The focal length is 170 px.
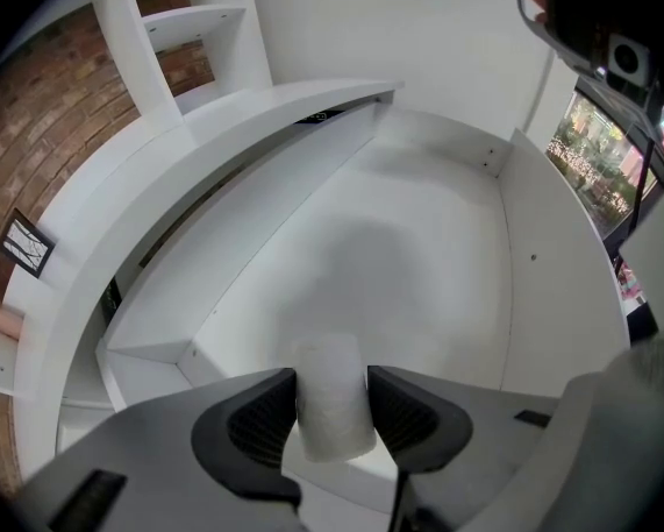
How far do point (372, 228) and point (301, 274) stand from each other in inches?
3.77

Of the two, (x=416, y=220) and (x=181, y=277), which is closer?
(x=181, y=277)

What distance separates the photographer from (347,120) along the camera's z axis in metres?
0.227

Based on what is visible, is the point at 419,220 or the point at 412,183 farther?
the point at 412,183

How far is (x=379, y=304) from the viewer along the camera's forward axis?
156 mm

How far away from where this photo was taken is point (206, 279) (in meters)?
0.147

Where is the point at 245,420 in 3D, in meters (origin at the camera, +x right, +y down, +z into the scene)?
(-0.036, 0.064, 0.053)

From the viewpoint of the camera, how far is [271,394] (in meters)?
0.072

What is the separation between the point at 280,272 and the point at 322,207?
101mm

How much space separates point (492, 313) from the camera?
0.138 metres

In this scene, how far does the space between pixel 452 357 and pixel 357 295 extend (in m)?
0.105

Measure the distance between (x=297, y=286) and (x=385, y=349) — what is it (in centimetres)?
10.1

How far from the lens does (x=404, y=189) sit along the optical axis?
23.1cm

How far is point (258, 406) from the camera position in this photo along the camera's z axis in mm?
62

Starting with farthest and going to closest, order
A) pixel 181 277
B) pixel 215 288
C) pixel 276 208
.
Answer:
1. pixel 276 208
2. pixel 215 288
3. pixel 181 277

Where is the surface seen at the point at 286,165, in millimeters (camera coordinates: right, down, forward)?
(-49, -110, 177)

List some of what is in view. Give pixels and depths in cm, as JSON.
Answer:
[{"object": "drawer", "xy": [423, 249], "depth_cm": 18.0}]

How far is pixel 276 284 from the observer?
17.4 cm
